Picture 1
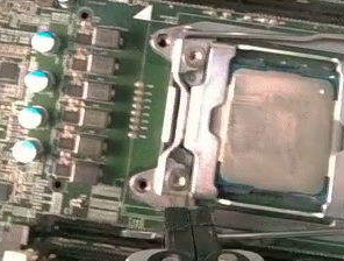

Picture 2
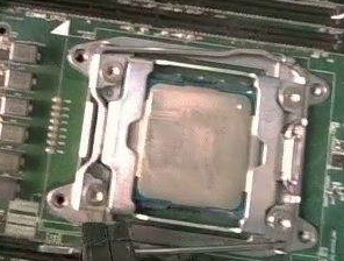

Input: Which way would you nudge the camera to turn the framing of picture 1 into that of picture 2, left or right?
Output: right
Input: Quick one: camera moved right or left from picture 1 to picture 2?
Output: right
